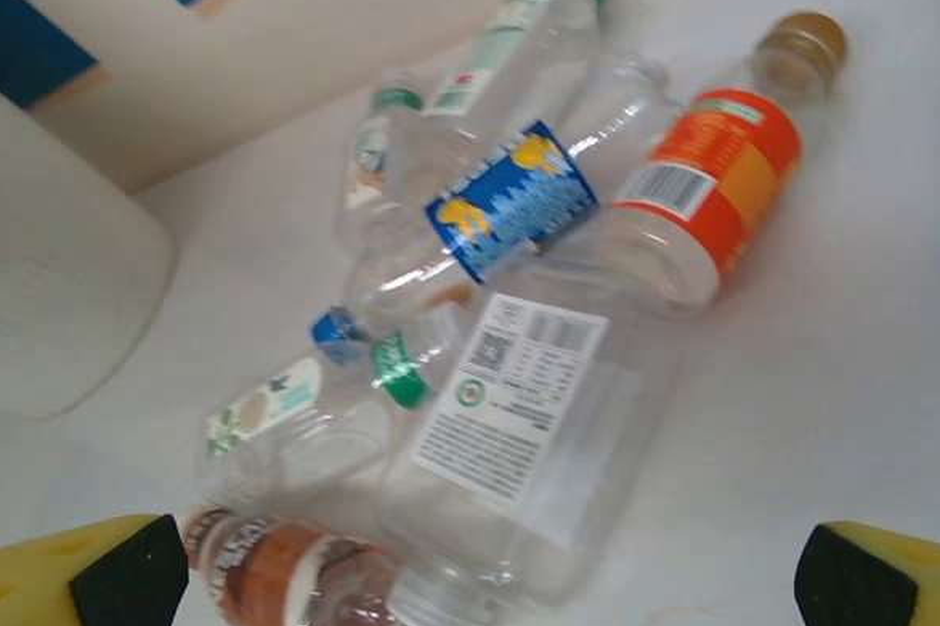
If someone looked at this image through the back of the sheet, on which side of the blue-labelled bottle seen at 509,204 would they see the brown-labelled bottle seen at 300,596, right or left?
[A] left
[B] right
B
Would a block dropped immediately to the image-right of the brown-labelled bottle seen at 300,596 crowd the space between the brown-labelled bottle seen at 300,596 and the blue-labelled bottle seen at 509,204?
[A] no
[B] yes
B
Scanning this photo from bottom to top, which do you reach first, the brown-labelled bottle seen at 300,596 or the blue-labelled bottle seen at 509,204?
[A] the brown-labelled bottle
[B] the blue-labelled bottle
A
